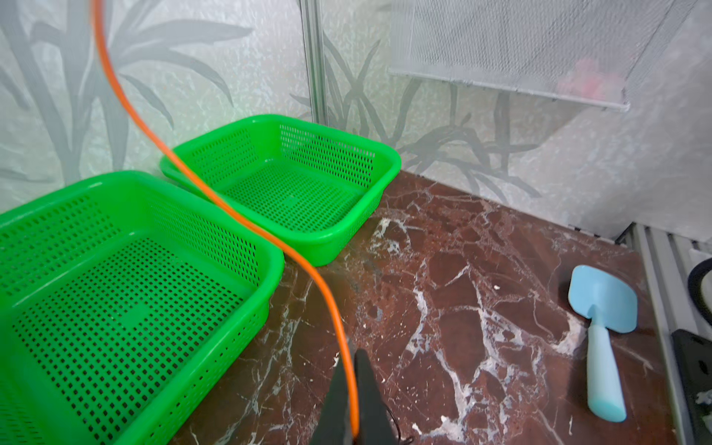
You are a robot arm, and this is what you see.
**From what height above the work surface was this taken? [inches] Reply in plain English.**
The camera is at 12.0 inches.

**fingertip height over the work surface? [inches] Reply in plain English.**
The tips are 8.1 inches up.

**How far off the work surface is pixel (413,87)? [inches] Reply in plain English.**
It's 5.7 inches up.

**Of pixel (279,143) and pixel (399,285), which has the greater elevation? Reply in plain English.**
Pixel (279,143) is higher.

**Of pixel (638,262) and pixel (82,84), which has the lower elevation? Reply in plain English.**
Pixel (638,262) is lower.

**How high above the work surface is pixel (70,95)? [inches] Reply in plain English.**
It's 7.8 inches up.

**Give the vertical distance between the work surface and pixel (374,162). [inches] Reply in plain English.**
It's 2.7 inches up.

